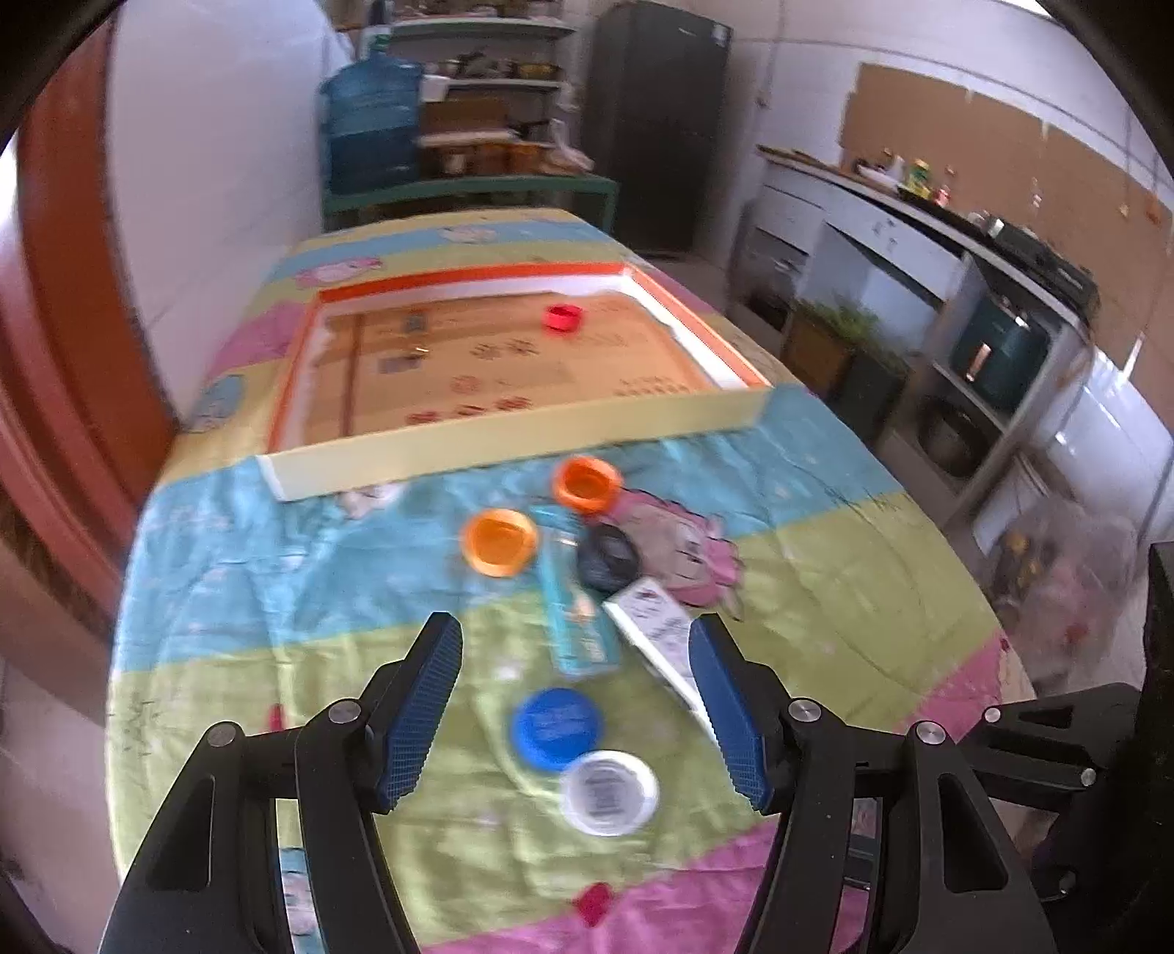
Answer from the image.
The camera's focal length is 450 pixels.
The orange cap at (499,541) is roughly 33 millimeters across.
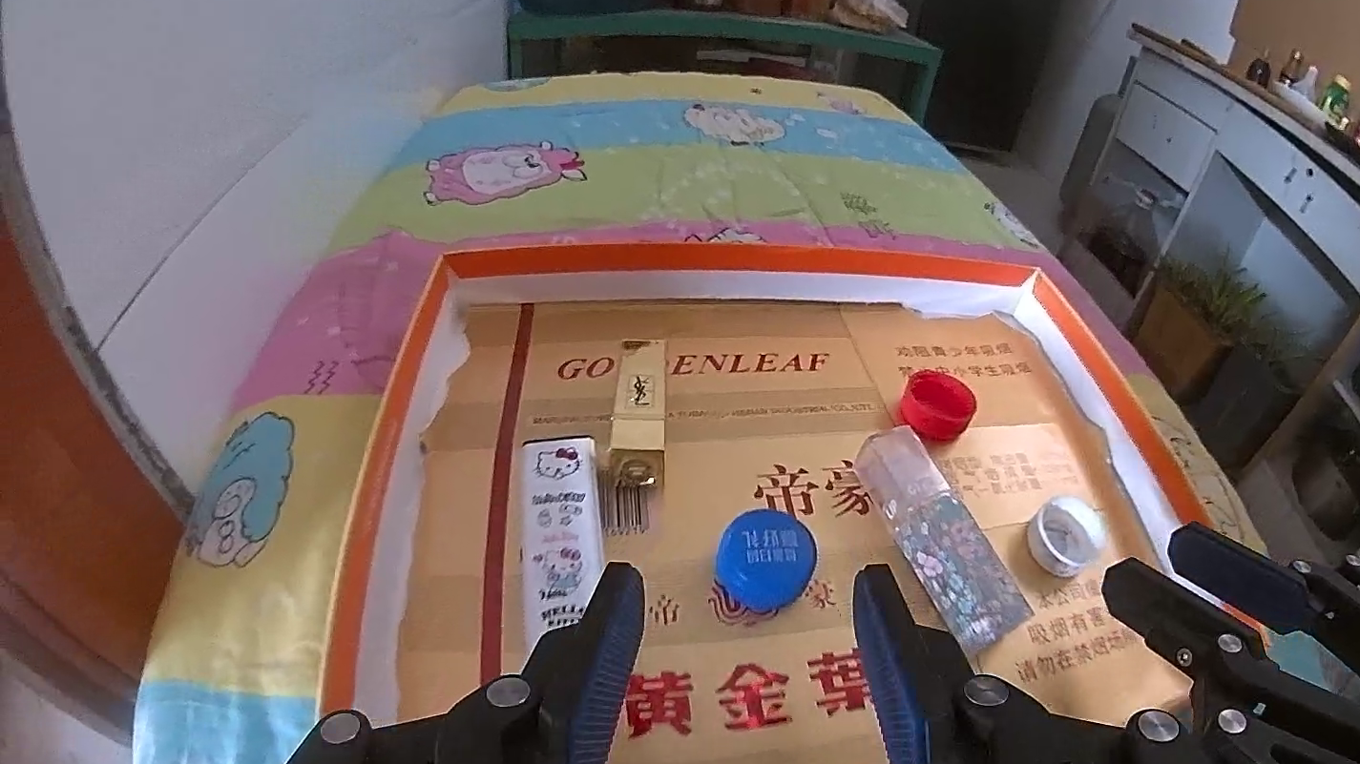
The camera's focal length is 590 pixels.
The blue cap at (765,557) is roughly 29 millimeters across.
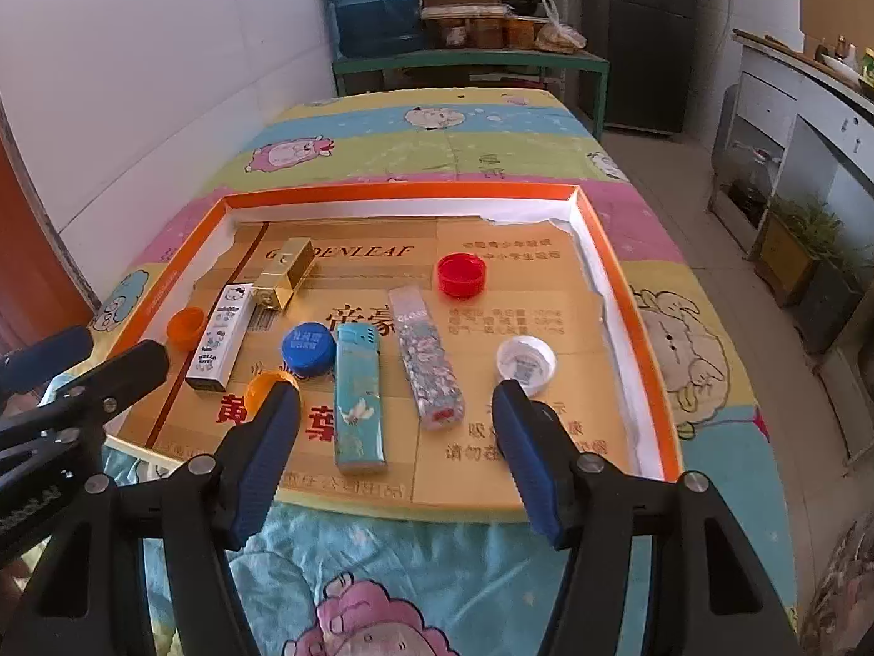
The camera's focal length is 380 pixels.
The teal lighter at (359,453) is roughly 22 millimeters across.
